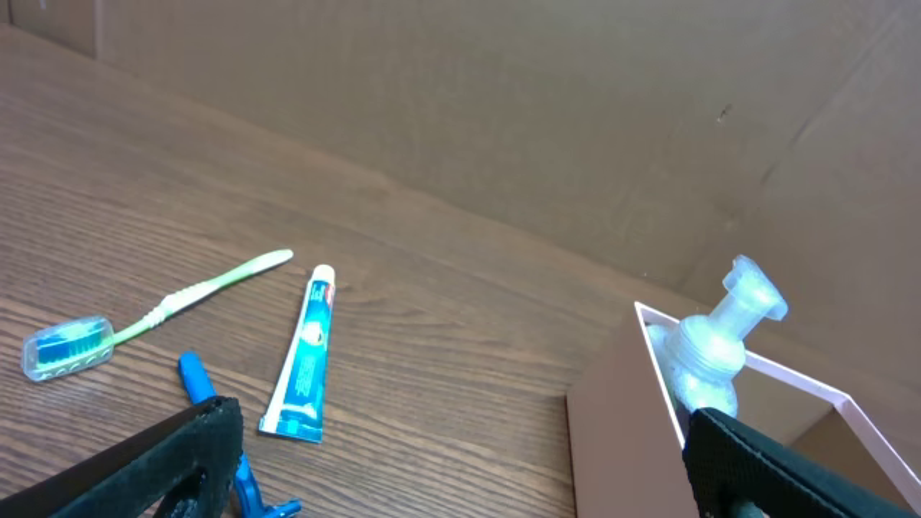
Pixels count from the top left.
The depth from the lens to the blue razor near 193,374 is 10 in.
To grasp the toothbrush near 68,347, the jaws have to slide left.
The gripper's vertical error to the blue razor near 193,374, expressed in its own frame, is 4 in down.
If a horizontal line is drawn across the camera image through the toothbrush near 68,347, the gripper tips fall below it.
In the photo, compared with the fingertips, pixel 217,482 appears lower.
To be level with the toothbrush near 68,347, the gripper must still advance 5 in.
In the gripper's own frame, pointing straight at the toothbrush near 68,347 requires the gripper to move down.
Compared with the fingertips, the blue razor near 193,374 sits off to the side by 6 in to the left.
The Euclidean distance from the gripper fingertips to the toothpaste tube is 8 in.
